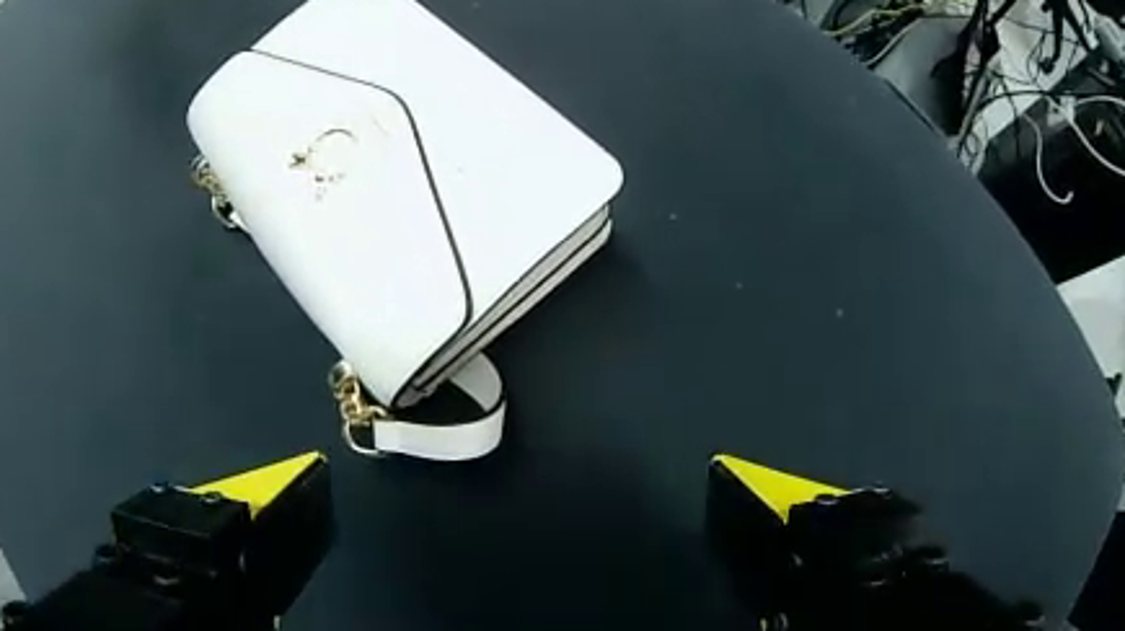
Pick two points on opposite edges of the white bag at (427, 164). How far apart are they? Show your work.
Real size ≈ 13.2 cm
Edges: (310, 314), (502, 70)
Apparent size = √((502 - 310)² + (314 - 70)²) = 310 px
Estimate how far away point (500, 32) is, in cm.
30.7
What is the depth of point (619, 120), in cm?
28.6
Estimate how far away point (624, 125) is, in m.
0.285
